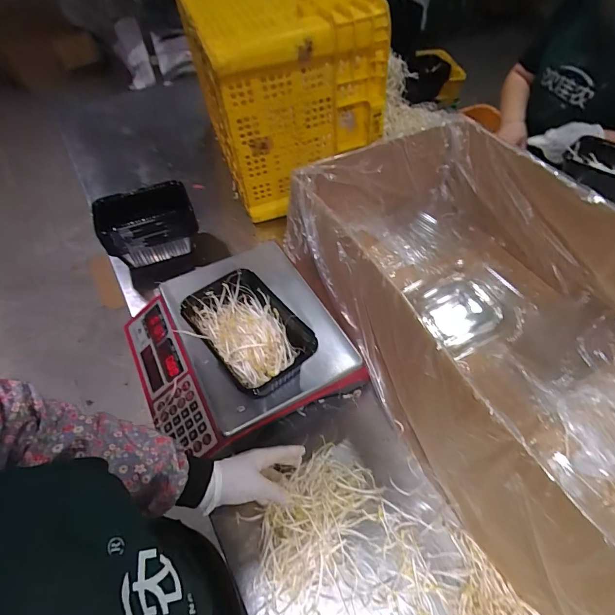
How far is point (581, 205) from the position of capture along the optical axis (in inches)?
25.48

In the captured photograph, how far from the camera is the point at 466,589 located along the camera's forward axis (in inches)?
18.11

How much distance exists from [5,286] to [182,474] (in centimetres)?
194.8

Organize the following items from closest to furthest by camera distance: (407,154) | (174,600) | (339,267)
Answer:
1. (174,600)
2. (339,267)
3. (407,154)

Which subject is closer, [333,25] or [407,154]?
[333,25]

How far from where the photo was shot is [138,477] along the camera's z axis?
38.9 centimetres

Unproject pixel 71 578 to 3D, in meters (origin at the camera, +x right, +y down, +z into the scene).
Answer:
(-0.150, 0.172, 0.239)

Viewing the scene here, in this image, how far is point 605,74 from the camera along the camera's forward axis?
0.850 meters

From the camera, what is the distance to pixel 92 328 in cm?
173.1

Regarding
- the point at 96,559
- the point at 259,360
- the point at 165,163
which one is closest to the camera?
the point at 96,559

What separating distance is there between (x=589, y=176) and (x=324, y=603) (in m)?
0.854

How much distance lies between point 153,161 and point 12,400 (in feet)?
2.778

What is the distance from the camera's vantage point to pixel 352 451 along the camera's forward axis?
56.7cm

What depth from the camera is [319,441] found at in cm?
57.0

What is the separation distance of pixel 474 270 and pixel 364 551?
569 millimetres

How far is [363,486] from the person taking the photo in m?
0.532

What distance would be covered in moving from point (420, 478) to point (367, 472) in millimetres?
77

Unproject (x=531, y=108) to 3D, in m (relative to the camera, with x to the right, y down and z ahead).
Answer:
(0.594, -0.527, 0.999)

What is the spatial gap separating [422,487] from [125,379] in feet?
4.548

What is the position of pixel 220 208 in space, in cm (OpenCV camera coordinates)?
(-21.2, -24.1, 91.6)

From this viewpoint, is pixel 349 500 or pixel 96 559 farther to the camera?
pixel 349 500

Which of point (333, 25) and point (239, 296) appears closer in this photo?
point (239, 296)

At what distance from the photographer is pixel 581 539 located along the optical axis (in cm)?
34.4
